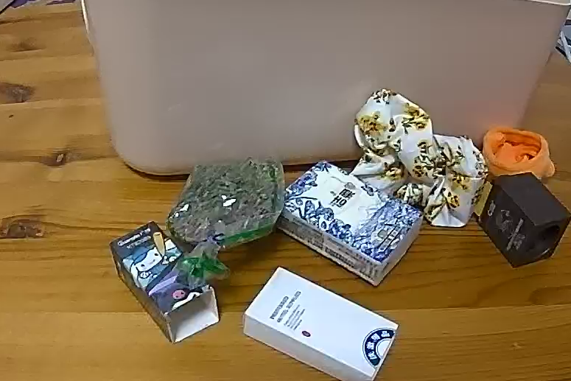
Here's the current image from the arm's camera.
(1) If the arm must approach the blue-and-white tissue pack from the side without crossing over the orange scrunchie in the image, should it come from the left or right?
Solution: left
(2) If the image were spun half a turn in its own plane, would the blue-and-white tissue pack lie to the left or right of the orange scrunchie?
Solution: right
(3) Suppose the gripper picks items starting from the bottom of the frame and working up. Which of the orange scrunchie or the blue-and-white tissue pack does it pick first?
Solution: the blue-and-white tissue pack
